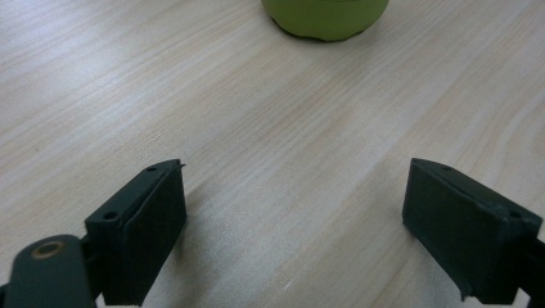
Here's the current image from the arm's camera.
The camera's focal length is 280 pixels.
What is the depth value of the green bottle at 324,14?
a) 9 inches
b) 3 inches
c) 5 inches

c

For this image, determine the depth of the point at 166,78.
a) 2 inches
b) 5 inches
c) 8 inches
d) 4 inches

b

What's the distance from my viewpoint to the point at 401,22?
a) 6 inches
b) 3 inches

a

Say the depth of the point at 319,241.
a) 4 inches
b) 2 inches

a

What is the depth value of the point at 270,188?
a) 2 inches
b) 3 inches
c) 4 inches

c

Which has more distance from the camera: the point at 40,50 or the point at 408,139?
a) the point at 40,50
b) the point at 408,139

a

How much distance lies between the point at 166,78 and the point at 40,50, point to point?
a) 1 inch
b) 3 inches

b

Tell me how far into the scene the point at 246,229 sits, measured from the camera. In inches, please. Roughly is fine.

4 inches

